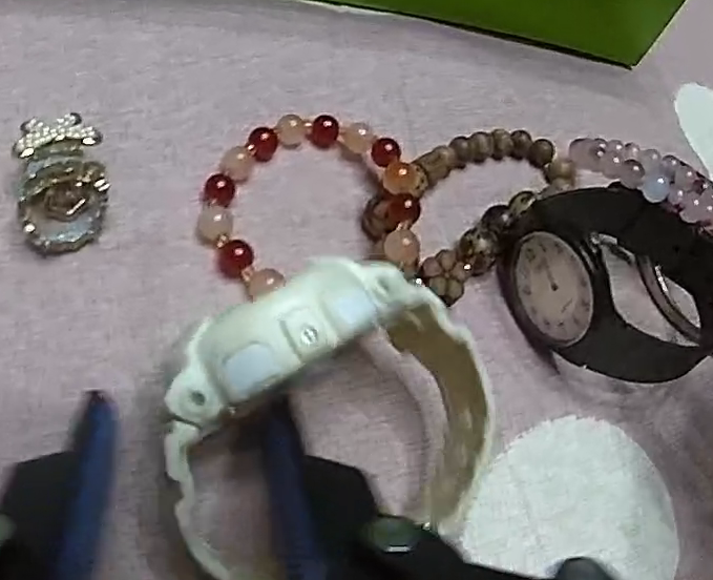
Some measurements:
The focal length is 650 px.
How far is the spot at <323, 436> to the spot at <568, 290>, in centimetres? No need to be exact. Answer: About 7cm.
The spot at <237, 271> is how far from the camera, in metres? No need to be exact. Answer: 0.15m from the camera.
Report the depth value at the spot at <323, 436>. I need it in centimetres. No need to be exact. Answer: 14cm, roughly.
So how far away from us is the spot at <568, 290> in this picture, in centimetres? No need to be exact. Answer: It's roughly 15cm from the lens.
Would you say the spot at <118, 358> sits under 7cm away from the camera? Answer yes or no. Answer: no
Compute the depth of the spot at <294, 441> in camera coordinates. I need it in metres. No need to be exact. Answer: 0.11m from the camera.
